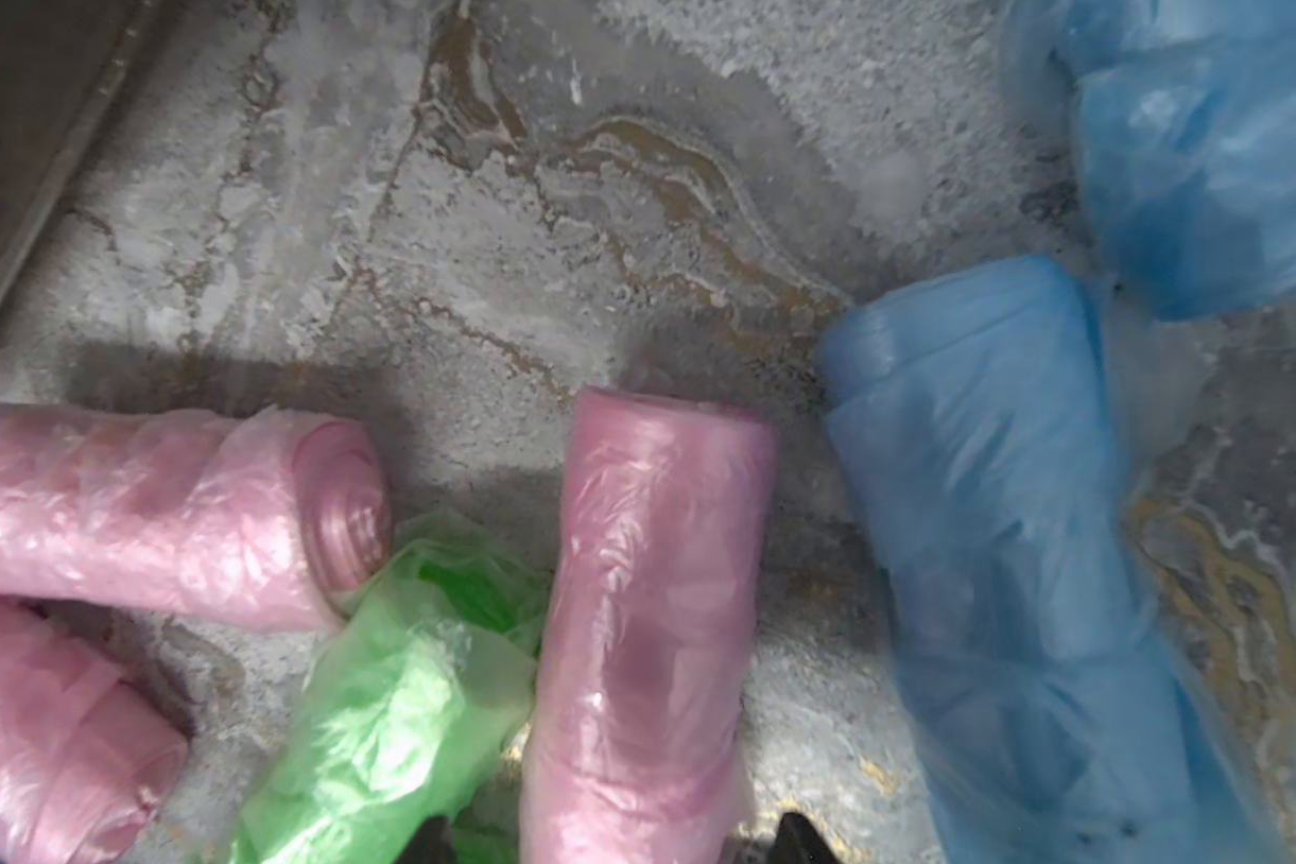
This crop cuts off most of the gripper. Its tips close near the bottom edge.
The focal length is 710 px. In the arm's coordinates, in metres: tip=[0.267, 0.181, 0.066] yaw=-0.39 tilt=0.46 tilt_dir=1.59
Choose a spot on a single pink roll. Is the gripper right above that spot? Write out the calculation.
Single pink roll: pixel (648, 601)
Where the gripper would land: (658, 753)
Offset right in the image ≈ -0.002 m
Offset up in the image ≈ 0.025 m
Image right, in the arm's axes = (cos(yaw), sin(yaw)) = (cos(-0.39), sin(-0.39)) = (0.925, -0.380)
Image up, in the arm's axes = (-sin(yaw), cos(yaw)) = (0.380, 0.925)
Move = offset right · image right + offset up · image up = -0.002 · (0.925, -0.380) + 0.025 · (0.380, 0.925) = (0.008, 0.024) m
Target = tip + move = (0.267, 0.181) + (0.008, 0.024) = (0.275, 0.205) m
Distance to move = √(0.008² + 0.024²) = 0.025 m
Lined up (within 0.02 m)? 0.025 ≥ 0.02, so no
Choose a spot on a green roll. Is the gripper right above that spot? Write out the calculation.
Green roll: pixel (338, 799)
Where the gripper would land: (658, 753)
Offset right in the image ≈ -0.061 m
Offset up in the image ≈ -0.013 m
Image right, in the arm's axes = (cos(yaw), sin(yaw)) = (cos(-0.39), sin(-0.39)) = (0.925, -0.380)
Image up, in the arm's axes = (-sin(yaw), cos(yaw)) = (0.380, 0.925)
Move = offset right · image right + offset up · image up = -0.061 · (0.925, -0.380) + (-0.013) · (0.380, 0.925) = (-0.061, 0.011) m
Target = tip + move = (0.267, 0.181) + (-0.061, 0.011) = (0.206, 0.192) m
Distance to move = √((-0.061)² + 0.011²) = 0.062 m
Lined up (within 0.02 m)? 0.062 ≥ 0.02, so no
